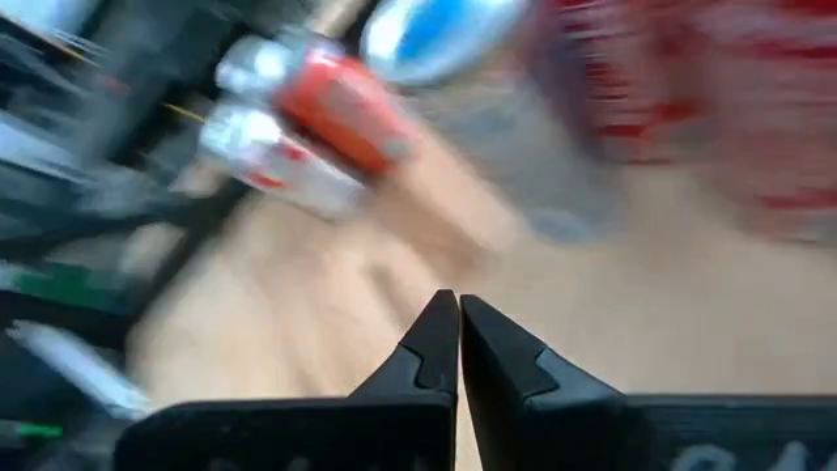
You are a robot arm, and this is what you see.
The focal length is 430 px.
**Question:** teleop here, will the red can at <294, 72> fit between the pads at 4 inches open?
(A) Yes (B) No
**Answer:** (A) Yes

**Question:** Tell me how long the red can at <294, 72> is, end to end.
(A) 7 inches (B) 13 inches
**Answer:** (A) 7 inches

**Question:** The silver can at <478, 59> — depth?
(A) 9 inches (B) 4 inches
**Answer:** (B) 4 inches

